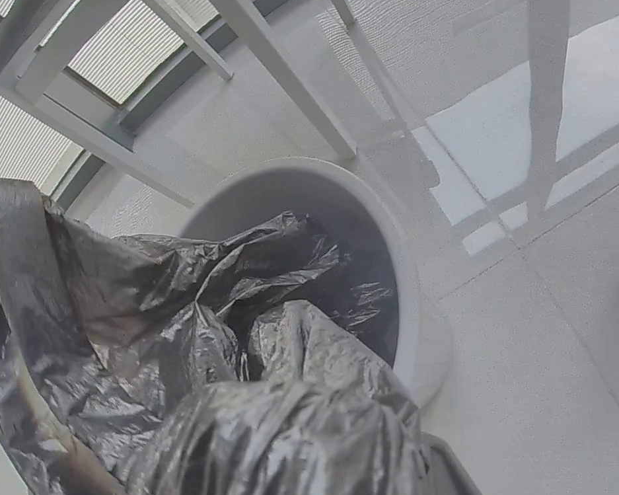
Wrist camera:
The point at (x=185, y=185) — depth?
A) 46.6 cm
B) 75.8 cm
B
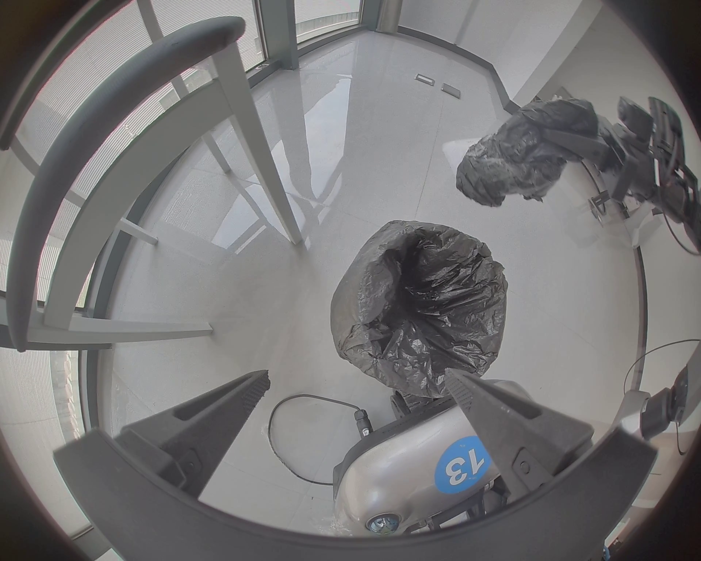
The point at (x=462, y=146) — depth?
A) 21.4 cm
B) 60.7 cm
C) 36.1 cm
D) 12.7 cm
B
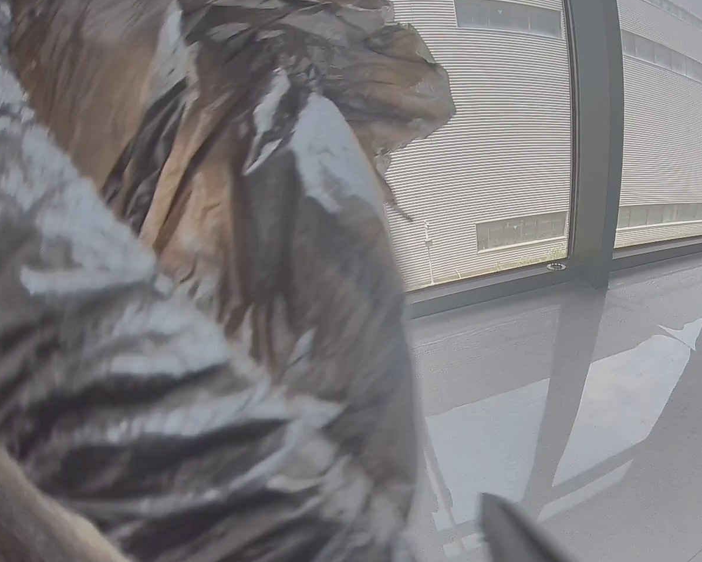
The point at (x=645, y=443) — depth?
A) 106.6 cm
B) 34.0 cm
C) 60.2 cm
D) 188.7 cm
B
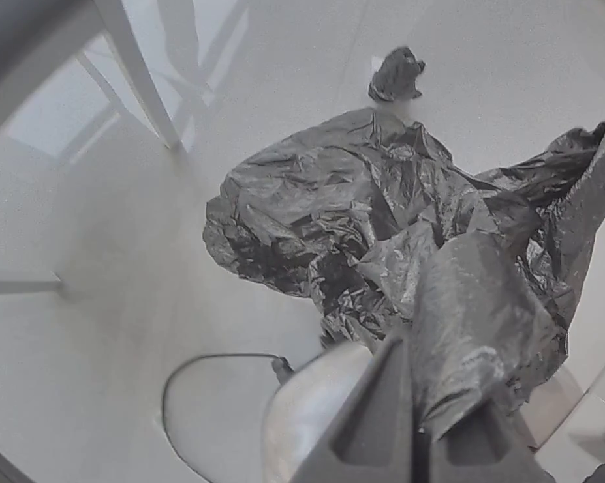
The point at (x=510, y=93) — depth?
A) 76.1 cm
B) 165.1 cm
A
